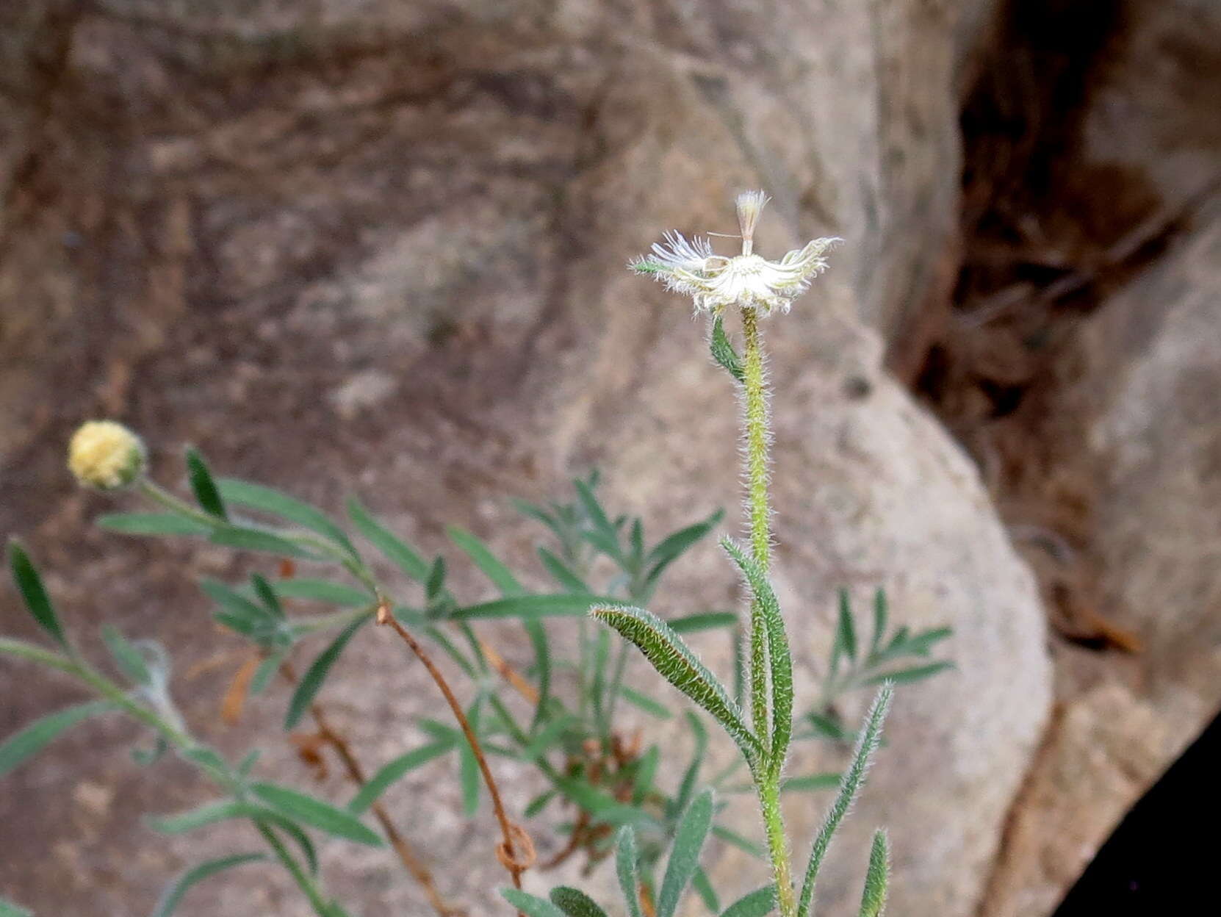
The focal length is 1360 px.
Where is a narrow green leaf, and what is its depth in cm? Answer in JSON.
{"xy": [772, 652], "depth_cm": 12.8}
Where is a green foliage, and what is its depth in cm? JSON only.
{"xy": [34, 592], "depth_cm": 20.9}
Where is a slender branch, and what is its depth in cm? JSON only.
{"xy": [509, 832], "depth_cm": 19.0}
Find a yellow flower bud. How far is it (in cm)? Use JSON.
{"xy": [106, 455], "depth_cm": 19.4}
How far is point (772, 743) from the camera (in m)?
0.133
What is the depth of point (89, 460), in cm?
19.3
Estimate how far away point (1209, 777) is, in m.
0.172
